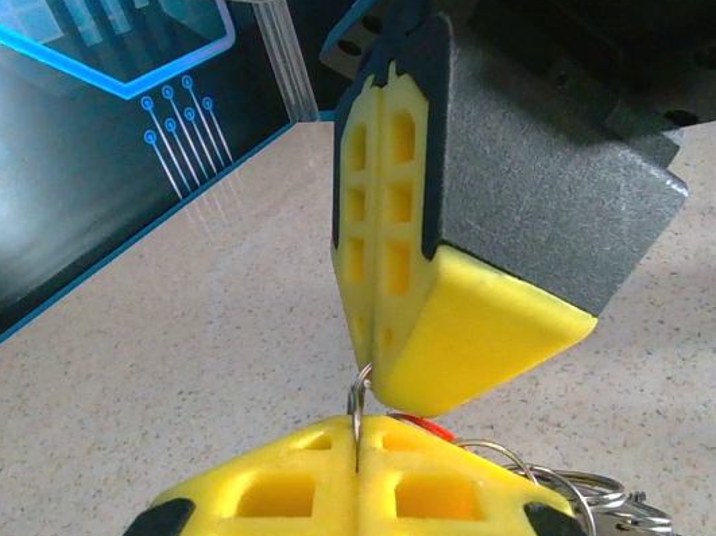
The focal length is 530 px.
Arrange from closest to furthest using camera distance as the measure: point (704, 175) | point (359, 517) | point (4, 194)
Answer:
point (359, 517), point (704, 175), point (4, 194)

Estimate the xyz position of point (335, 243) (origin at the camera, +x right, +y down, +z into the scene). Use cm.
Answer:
(-0.5, -0.6, 12.4)

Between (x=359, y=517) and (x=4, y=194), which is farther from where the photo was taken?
(x=4, y=194)

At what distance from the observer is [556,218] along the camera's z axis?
0.088 metres

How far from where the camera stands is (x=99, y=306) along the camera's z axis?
1.731 ft

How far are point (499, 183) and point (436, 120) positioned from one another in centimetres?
1.4

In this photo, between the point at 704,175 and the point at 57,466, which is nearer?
the point at 57,466

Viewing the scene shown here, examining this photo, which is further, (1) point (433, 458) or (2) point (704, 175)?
(2) point (704, 175)

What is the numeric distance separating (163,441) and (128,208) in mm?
396

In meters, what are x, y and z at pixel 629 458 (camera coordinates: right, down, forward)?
(0.136, 0.096, 0.267)

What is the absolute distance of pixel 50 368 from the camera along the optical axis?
0.459 meters

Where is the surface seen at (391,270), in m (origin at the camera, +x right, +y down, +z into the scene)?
(0.006, 0.000, 0.099)

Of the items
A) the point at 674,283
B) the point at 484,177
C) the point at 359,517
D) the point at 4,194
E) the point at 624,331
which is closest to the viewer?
the point at 359,517

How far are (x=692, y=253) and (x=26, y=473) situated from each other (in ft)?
1.617

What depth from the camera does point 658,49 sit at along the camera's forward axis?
0.093 m

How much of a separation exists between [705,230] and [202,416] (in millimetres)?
387

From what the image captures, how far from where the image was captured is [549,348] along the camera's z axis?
3.65 inches

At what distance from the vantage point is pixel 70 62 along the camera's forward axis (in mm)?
579

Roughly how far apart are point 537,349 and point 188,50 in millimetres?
738

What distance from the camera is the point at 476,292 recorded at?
84 millimetres

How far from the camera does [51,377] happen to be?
1.466 ft

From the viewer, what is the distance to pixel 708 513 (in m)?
0.238

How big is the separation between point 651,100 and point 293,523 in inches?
4.05
